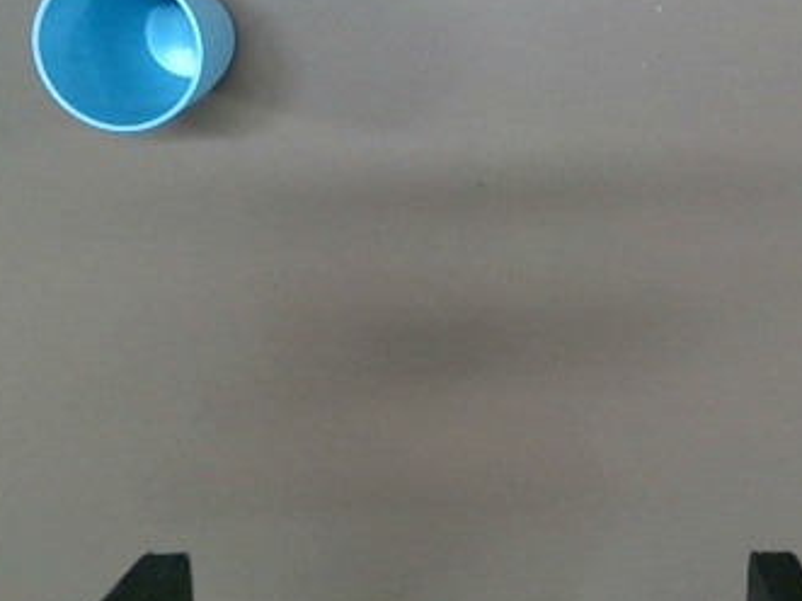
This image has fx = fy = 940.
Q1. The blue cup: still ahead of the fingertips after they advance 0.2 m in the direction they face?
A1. Yes.

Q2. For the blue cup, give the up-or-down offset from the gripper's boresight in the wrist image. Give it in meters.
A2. Up: 0.127 m.

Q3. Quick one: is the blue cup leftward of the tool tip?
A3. Yes.

